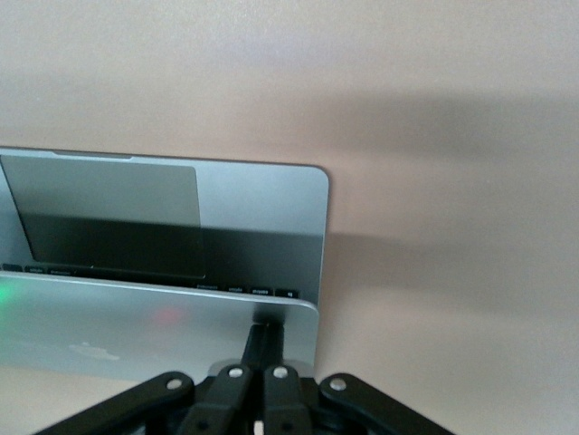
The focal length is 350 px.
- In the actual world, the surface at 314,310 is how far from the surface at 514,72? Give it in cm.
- around 17.5 cm
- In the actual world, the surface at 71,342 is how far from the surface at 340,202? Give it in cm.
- around 23.0 cm
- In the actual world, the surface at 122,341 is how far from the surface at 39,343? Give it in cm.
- around 7.8 cm
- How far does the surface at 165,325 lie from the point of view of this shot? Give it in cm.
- around 23.7 cm
